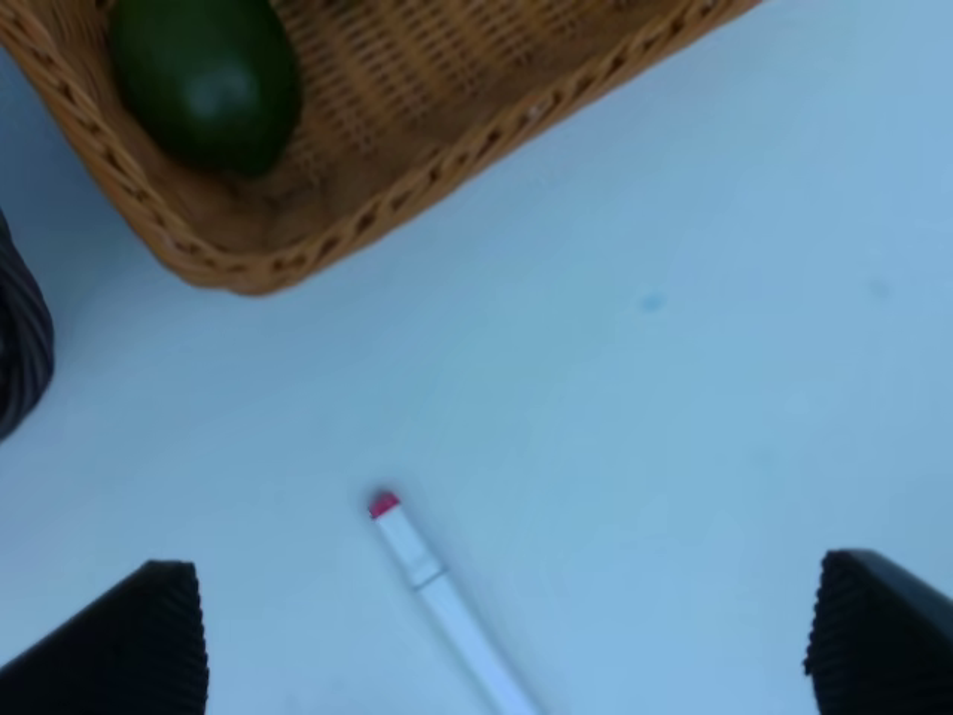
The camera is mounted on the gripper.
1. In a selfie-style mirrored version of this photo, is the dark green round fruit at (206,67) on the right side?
yes
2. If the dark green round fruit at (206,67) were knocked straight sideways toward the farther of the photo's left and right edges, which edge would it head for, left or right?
right
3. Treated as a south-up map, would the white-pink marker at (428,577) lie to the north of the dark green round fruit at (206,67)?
yes
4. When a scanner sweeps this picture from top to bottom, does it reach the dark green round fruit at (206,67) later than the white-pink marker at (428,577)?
no
